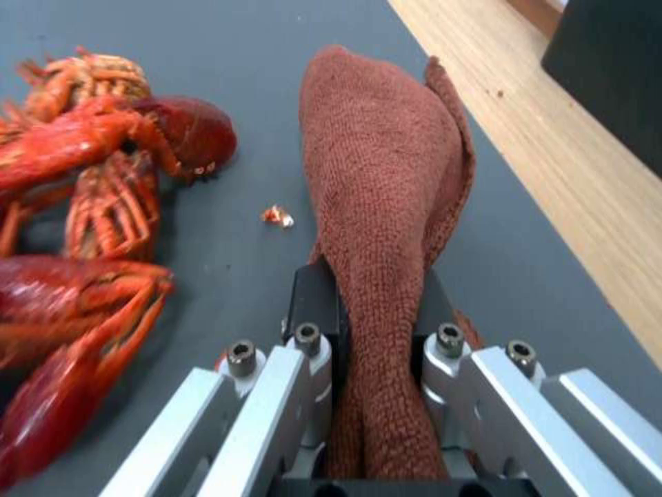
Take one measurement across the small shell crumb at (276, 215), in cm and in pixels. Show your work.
Actual size ~ 1.6 cm
Opposite edges: (264, 211), (294, 221)
Size in the image = sqrt((294 - 264)**2 + (221 - 211)**2) = 32 px
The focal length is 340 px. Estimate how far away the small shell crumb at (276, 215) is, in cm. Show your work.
Depth = focal length * actual size / size in the image = 340 * 1.6 / 32 = 17.0 cm
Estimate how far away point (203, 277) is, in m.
0.148
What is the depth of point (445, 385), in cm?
8.6
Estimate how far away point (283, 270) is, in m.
0.157
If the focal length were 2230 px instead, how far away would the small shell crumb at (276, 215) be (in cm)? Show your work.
Depth = focal length * actual size / size in the image = 2230 * 1.6 / 32 = 111.5 cm
